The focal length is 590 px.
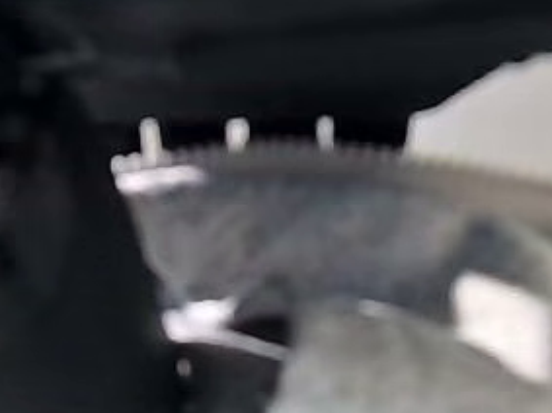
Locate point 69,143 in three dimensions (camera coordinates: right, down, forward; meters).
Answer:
(-0.025, -0.008, 0.072)

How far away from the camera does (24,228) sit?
71 mm

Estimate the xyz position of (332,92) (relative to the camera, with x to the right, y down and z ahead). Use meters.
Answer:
(0.007, -0.015, 0.078)

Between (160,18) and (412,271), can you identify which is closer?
(160,18)

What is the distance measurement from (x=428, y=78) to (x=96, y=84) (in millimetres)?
40

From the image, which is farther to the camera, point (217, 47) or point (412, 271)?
point (412, 271)

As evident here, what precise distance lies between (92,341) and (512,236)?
0.069m

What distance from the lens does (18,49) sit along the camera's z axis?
0.064m

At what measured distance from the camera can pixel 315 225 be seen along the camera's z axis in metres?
0.106

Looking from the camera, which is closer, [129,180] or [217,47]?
[217,47]

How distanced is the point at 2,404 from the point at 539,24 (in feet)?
0.264

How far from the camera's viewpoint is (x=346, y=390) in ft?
0.287

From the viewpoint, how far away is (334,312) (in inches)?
3.73

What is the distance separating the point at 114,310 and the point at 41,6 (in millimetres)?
43

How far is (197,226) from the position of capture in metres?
0.110

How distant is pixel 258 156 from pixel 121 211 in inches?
1.23

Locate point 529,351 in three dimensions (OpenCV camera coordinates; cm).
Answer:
(3.9, 2.3, 9.0)

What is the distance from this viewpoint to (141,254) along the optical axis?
0.088 metres

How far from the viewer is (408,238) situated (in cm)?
10.2

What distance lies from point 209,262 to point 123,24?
0.058 metres

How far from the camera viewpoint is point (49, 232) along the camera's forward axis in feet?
0.243
